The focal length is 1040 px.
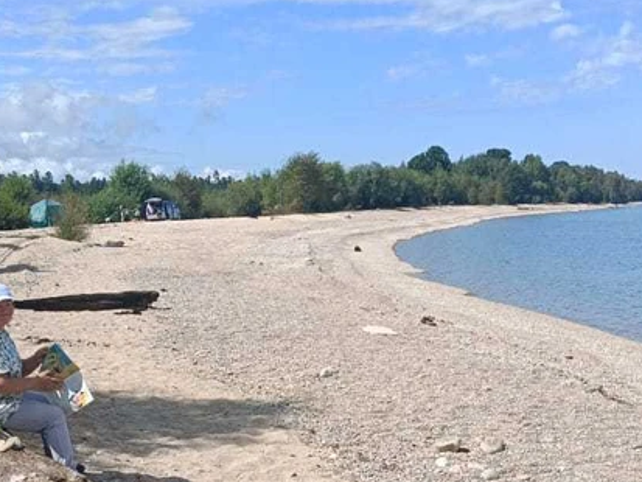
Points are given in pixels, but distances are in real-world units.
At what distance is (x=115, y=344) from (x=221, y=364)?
2083 millimetres

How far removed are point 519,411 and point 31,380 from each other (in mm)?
6467

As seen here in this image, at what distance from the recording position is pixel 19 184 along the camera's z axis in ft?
240

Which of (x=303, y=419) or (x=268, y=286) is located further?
(x=268, y=286)

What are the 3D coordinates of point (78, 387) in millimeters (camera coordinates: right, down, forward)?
(-1888, 1145, 7978)

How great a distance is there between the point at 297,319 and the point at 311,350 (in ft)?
14.2

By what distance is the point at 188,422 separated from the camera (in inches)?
417

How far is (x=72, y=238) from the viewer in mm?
42104

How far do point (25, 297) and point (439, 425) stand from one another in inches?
480

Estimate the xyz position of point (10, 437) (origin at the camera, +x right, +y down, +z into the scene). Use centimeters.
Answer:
(-228, 144, 747)

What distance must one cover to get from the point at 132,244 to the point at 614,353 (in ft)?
85.4

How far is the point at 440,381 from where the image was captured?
13.7 metres

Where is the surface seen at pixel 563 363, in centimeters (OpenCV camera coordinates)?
(394, 199, 1681)

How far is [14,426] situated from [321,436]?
3.60m

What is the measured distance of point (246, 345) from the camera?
52.9 feet

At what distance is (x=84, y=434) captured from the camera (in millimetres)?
9644

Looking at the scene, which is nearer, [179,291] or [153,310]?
[153,310]

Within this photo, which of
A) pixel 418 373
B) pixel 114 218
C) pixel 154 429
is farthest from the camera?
pixel 114 218

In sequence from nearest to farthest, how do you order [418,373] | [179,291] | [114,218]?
[418,373], [179,291], [114,218]

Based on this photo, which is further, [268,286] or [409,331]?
[268,286]

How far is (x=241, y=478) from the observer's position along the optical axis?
862 centimetres

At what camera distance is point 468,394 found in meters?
12.9

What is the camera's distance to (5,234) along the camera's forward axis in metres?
49.2
